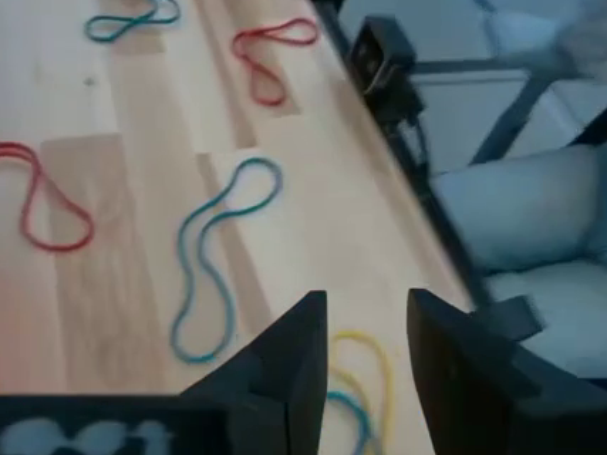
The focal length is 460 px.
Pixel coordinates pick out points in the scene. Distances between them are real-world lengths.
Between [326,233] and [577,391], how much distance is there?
24.3 cm

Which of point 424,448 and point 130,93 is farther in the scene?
point 130,93

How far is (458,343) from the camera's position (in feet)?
0.247

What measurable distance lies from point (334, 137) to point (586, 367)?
0.460 m

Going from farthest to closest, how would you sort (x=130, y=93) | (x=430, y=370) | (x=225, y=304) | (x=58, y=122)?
(x=130, y=93), (x=58, y=122), (x=225, y=304), (x=430, y=370)

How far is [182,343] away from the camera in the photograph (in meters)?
0.247

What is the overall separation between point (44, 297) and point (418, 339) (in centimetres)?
22.0

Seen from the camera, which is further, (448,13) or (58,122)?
(448,13)

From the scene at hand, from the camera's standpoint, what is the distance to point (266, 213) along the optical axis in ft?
0.984

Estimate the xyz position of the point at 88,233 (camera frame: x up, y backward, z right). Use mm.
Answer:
(-4, -269, -122)

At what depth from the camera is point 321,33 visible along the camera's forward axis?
41.1cm

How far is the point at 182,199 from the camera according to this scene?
11.53 inches

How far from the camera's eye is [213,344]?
9.83 inches

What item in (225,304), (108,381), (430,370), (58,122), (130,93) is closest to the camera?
(430,370)

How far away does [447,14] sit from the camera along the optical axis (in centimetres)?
199.6

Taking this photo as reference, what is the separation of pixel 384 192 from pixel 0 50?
284mm

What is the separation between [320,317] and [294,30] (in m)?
0.369

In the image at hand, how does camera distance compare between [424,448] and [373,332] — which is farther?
[373,332]

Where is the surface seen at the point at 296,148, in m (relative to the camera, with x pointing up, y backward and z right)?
(0.057, -0.334, -0.005)

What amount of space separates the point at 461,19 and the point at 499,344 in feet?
7.362

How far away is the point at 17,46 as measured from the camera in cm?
33.3

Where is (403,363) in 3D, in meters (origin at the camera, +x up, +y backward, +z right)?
(-0.079, -0.265, 0.058)

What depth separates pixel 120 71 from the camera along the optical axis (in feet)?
1.115
